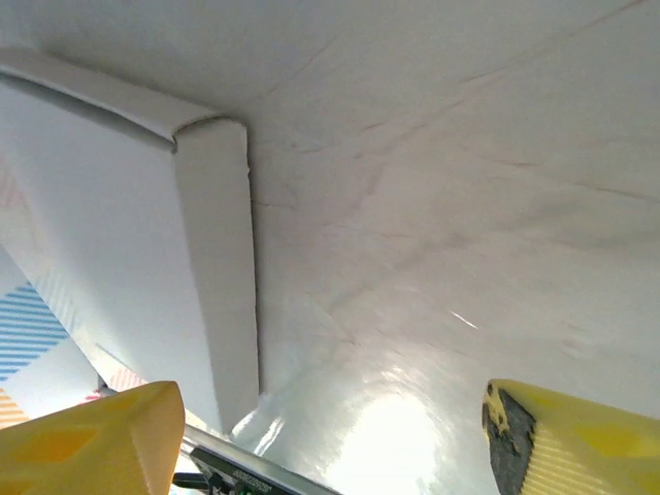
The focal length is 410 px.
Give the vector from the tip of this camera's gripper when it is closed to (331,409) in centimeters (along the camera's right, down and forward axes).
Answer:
(0.2, 5.4, 13.2)

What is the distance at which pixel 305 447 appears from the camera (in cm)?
27.2

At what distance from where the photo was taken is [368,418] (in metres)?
0.208

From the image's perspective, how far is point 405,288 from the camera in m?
0.148

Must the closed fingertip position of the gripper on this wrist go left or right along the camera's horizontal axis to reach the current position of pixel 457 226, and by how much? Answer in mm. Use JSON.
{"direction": "right", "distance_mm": 39}

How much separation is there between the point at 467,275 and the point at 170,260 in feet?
0.381

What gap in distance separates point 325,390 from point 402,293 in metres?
0.094

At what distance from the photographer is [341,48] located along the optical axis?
0.113 meters

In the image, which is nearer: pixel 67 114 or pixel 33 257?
pixel 67 114

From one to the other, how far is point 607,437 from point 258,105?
0.427 feet

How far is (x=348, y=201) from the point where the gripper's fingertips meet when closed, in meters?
0.071

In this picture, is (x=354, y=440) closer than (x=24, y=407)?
Yes

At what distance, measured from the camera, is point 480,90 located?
0.100 meters

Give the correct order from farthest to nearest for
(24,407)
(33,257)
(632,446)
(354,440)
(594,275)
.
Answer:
(24,407)
(33,257)
(354,440)
(594,275)
(632,446)

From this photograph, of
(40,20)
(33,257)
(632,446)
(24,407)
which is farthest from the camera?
(24,407)

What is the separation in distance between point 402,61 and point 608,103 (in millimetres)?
49

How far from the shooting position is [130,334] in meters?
0.253

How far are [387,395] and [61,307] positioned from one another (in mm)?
380

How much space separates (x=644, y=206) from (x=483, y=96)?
0.046 meters

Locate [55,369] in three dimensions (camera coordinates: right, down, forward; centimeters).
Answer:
(-34.8, 15.6, 51.8)

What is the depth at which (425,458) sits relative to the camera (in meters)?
0.200

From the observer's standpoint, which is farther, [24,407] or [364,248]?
[24,407]

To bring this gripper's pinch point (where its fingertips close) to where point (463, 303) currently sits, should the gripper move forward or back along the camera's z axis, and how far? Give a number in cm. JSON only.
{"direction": "forward", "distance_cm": 4.5}

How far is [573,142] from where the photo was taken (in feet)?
0.311

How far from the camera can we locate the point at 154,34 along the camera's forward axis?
149 mm

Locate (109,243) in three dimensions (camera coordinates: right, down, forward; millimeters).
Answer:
(-104, -2, 195)

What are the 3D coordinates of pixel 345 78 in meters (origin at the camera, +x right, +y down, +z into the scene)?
(0.006, -0.049, 0.117)
